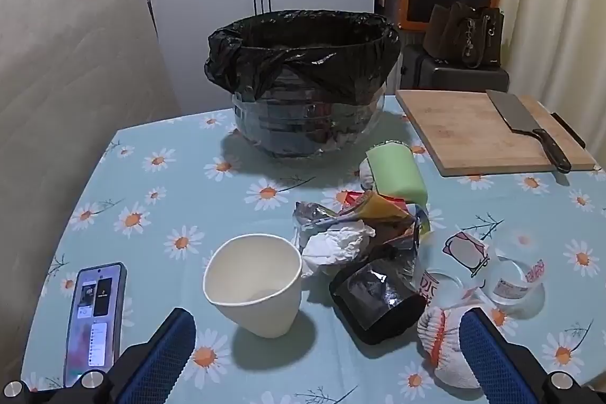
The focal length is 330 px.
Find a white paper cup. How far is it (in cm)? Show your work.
Location: (254, 286)
Edges: (235, 323), (279, 236)
Span in the image = sqrt((279 - 235)^2 + (323 - 236)^2) = 97 px
Actual span ≈ 8.2 cm
Depth = focal length * actual span / span in the image = 330 * 8.2 / 97 = 27.9 cm
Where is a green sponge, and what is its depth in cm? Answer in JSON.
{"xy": [395, 172], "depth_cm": 38.5}
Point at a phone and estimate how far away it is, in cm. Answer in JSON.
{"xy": [95, 323], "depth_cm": 28.9}
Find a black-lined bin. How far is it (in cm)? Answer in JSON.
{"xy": [304, 81], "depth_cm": 34.5}
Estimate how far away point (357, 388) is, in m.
0.266
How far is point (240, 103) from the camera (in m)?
0.405
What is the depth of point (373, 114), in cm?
44.6
